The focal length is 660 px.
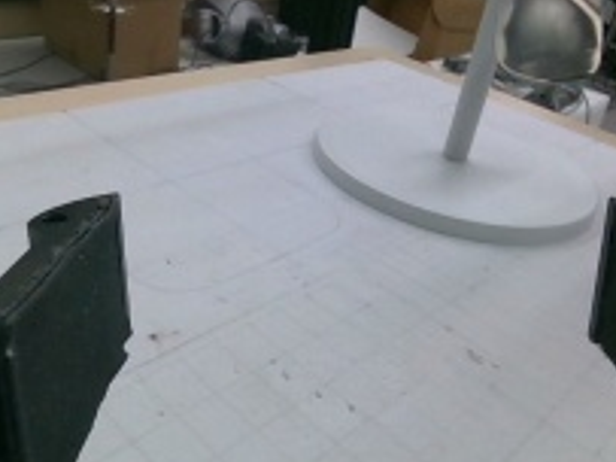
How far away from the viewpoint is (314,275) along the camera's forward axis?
34.9cm

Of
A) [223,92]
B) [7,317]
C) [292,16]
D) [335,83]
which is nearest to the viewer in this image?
[7,317]

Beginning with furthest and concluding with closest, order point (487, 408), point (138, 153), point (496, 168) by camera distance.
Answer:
point (496, 168)
point (138, 153)
point (487, 408)

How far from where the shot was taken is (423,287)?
14.01 inches

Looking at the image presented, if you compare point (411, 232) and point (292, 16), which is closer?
point (411, 232)

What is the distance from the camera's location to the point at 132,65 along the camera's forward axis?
91.17 inches

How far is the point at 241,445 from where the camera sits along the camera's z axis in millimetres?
245

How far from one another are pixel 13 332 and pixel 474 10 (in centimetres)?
307.7

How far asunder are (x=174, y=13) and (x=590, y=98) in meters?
1.51

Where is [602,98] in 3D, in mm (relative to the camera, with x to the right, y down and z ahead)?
(1092, -492, 2439)

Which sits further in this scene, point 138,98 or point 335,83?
point 335,83

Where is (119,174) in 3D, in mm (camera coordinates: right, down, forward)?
(-118, -35, 409)

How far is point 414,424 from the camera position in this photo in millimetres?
268

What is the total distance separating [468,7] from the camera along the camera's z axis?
283.7cm

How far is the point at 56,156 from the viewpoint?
1.370 feet

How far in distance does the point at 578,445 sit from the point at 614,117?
309.9cm

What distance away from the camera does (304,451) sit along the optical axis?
248 millimetres

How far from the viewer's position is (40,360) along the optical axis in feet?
0.22

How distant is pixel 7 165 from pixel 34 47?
246.0 cm

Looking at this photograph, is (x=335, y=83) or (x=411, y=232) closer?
(x=411, y=232)

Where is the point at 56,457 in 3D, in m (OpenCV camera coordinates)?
(-0.027, 0.025, 0.072)

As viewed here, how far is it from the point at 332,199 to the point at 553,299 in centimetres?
14.7

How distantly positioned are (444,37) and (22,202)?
2.63 meters
